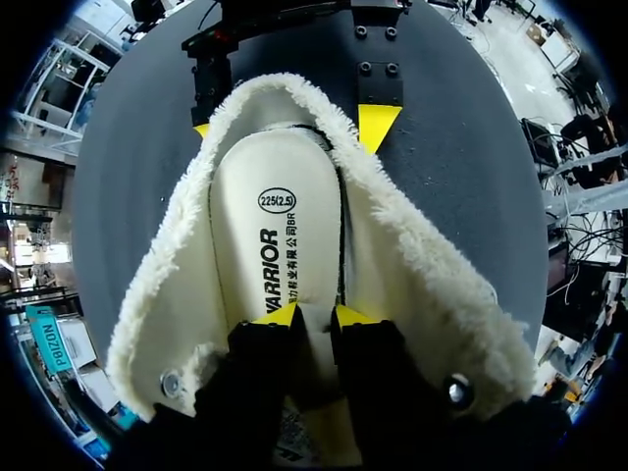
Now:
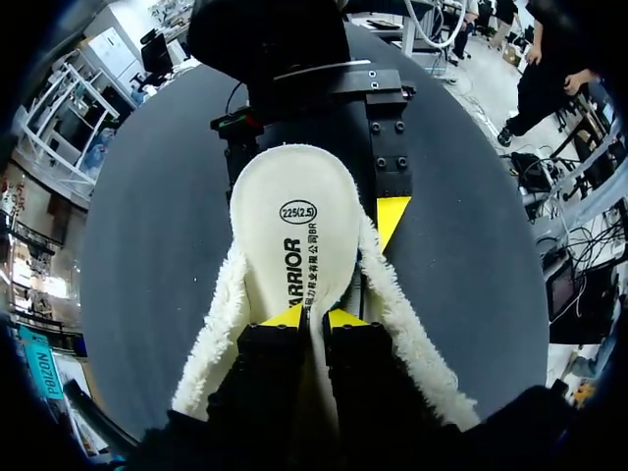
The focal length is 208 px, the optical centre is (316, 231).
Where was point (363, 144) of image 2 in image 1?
[348, 57]
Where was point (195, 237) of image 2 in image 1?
[169, 160]
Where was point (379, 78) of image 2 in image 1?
out of view
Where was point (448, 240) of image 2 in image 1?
[446, 166]
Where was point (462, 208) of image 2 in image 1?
[464, 135]
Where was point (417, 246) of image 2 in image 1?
[408, 165]
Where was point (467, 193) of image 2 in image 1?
[470, 122]
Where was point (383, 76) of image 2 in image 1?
out of view
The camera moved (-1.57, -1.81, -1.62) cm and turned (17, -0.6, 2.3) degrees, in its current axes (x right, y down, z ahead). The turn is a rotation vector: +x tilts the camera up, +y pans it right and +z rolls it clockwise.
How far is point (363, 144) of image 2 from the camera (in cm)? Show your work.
Match in image 1: (348, 57)
Lens distortion: too large to triangulate
Depth by eye ≈ 16.1 cm
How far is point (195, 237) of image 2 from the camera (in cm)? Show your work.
Match in image 1: (169, 160)
Lens distortion: too large to triangulate
Depth by eye ≈ 16.1 cm
